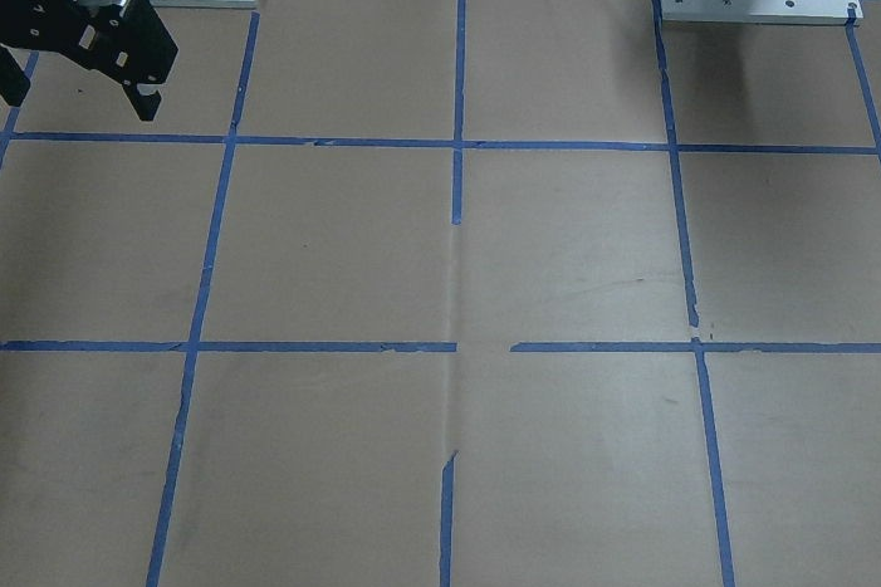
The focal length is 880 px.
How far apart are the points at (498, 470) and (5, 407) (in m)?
0.454
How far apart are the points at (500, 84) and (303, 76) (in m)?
0.226
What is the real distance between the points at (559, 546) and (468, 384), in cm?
16.8
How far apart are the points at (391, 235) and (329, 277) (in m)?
0.075
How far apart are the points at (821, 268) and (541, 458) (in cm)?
35.5
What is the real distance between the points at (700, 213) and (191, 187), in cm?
54.3
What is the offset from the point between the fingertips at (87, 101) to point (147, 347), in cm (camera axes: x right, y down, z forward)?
-6.3, 20.3, 24.2
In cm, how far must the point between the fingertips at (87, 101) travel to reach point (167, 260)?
32.3
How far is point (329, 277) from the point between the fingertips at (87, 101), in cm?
33.9
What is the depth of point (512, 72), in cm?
102.8
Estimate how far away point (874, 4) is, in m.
1.099
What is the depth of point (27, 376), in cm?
82.0
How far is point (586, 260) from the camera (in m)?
0.904
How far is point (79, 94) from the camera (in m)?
0.982
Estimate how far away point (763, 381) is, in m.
0.848
